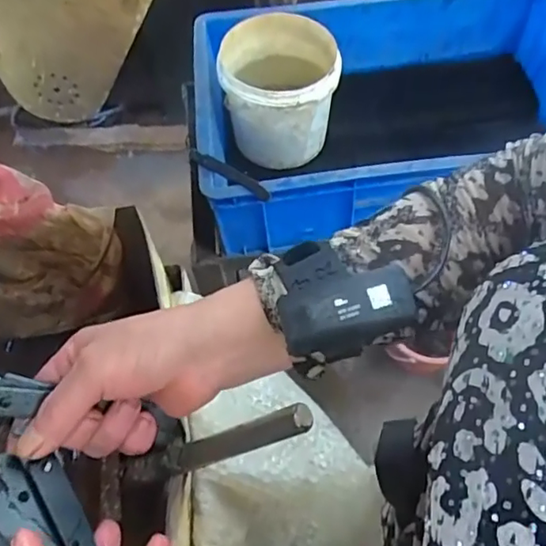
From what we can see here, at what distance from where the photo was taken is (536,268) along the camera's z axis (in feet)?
0.766

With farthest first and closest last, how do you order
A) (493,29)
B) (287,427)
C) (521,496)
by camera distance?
1. (493,29)
2. (287,427)
3. (521,496)

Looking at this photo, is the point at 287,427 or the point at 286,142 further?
the point at 286,142

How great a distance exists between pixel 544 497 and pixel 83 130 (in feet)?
5.695

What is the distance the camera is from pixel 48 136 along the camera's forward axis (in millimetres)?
1723

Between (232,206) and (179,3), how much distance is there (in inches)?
41.04

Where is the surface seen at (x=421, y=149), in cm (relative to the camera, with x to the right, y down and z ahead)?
(24.4, -20.4, 91.0)

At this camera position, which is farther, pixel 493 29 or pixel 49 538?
pixel 493 29

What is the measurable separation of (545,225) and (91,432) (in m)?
0.278

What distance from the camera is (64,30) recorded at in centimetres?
128.9

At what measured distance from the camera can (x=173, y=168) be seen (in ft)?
5.546

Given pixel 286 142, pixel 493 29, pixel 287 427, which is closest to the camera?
pixel 287 427

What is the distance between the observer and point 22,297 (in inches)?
23.55

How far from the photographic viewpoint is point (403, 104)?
0.978 m

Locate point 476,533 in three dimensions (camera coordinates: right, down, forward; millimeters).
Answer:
(73, 93, 200)

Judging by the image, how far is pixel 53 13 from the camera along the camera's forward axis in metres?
1.245

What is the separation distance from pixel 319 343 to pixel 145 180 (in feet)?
4.867

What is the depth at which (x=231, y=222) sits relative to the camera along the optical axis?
0.715 m

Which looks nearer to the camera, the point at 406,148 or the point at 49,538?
the point at 49,538

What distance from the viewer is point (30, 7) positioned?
1238 mm

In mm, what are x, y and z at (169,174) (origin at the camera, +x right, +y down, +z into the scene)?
(-310, -297, 1681)

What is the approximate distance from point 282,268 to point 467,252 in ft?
0.347

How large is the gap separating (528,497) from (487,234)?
0.526 ft
